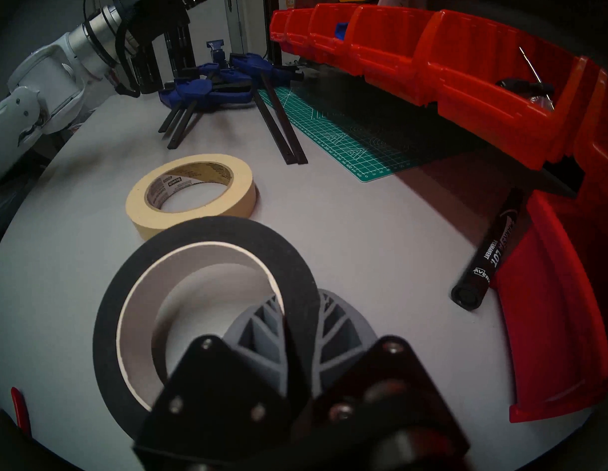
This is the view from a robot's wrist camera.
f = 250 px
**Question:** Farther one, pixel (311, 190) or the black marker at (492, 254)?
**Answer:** Pixel (311, 190)

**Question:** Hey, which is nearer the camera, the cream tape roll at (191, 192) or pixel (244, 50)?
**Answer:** The cream tape roll at (191, 192)

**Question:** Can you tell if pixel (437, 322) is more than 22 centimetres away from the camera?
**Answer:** No

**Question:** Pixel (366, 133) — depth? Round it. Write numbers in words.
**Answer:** Thirty-three centimetres

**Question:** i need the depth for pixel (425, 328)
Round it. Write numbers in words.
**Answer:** Fourteen centimetres

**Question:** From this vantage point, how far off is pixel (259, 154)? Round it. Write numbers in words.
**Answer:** Thirty centimetres

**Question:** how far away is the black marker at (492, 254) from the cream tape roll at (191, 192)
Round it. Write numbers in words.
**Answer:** Twenty-seven centimetres

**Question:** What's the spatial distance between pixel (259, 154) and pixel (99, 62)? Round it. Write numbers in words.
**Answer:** Twenty-two centimetres

